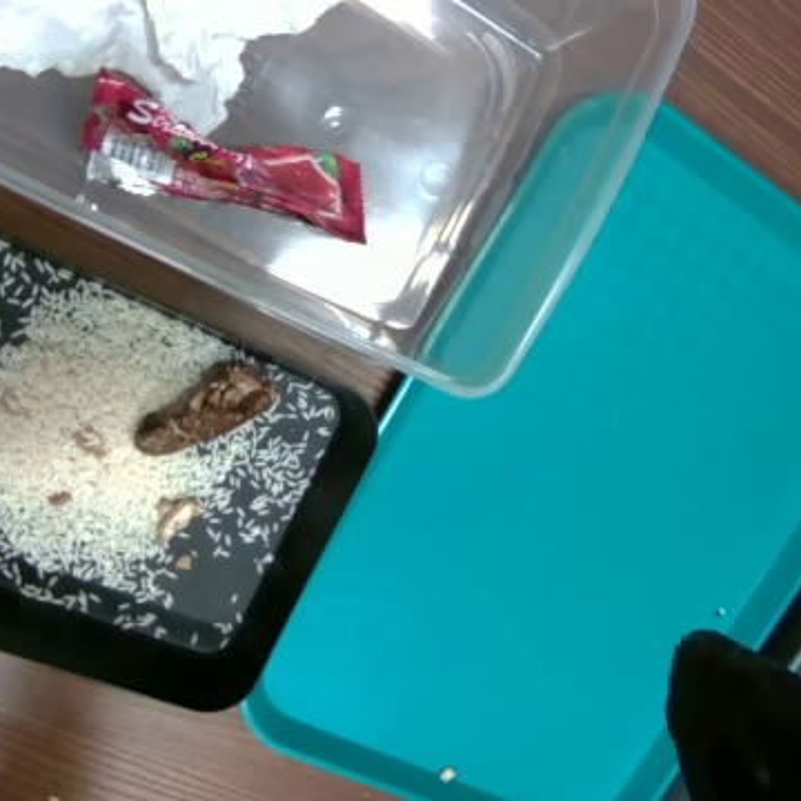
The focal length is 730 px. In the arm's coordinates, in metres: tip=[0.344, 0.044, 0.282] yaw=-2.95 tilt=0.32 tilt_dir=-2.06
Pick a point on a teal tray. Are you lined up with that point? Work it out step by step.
Teal tray: pixel (599, 512)
Spot straight below the gripper: (210, 353)
Offset right in the image ≈ 0.228 m
Offset up in the image ≈ -0.101 m
Image right, in the arm's axes = (cos(yaw), sin(yaw)) = (cos(-2.95), sin(-2.95)) = (-0.982, -0.190)
Image up, in the arm's axes = (-sin(yaw), cos(yaw)) = (0.190, -0.982)
Move = offset right × image right + offset up × image up = 0.228 × (-0.982, -0.190) + (-0.101) × (0.190, -0.982) = (-0.243, 0.056) m
Goal = tip + move = (0.344, 0.044) + (-0.243, 0.056) = (0.101, 0.100) m
Distance to move = √((-0.243)² + 0.056²) = 0.249 m
Lined up (within 0.02 m)? 0.249 ≥ 0.02, so no
